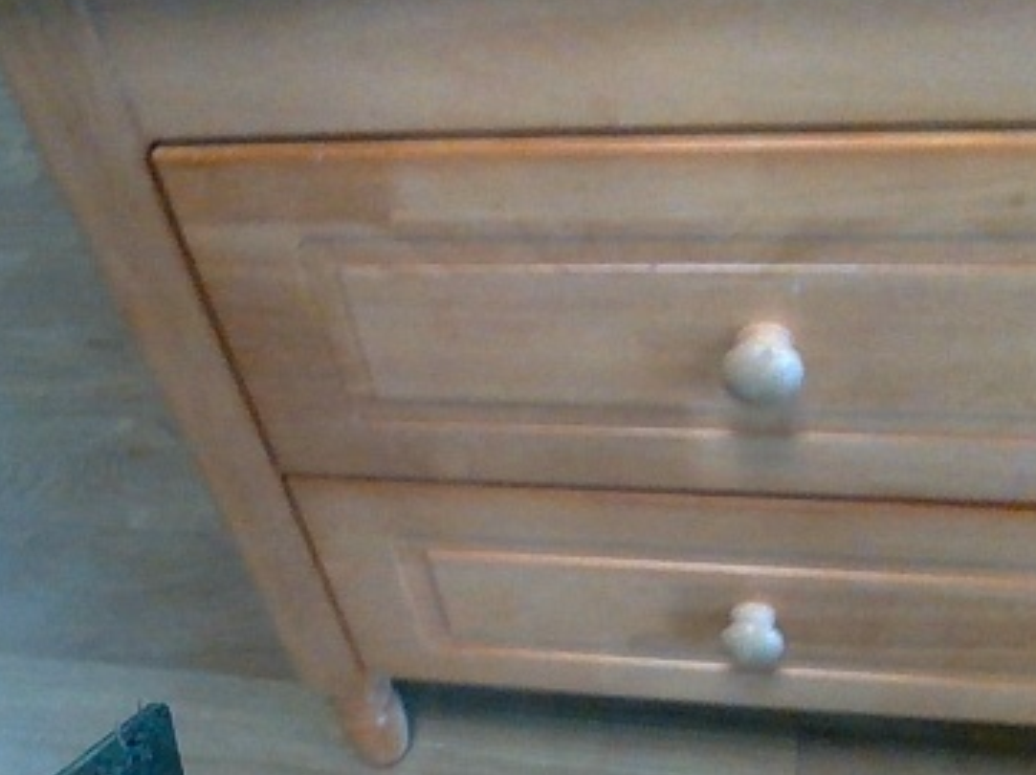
Taking the drawer seen at (x=1005, y=615) as reference, the round knob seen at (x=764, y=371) appears on the left side in the photo.
For the drawer seen at (x=1005, y=615) versus the round knob in the camera frame, the vertical direction is down.
